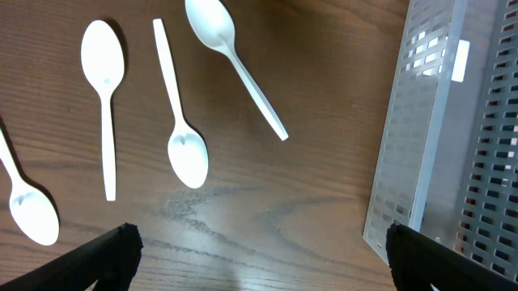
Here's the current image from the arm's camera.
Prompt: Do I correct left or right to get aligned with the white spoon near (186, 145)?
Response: left

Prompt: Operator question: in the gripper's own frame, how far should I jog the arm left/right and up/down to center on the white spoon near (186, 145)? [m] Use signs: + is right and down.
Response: [-0.074, 0.043]

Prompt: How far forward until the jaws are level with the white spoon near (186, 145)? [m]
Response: 0.163

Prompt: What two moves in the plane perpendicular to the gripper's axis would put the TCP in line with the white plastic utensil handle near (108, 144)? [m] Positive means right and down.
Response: [-0.148, 0.038]

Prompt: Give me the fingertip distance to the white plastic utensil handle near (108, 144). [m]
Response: 0.219

